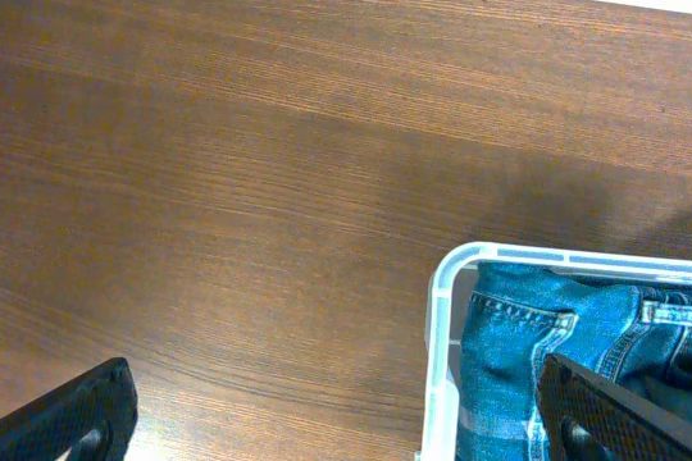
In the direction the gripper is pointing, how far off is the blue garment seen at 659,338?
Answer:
5.3 inches.
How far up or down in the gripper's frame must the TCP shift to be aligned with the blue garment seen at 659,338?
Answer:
Down by 4.1 inches.
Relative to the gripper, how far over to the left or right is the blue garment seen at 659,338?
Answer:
Right by 8.0 inches.
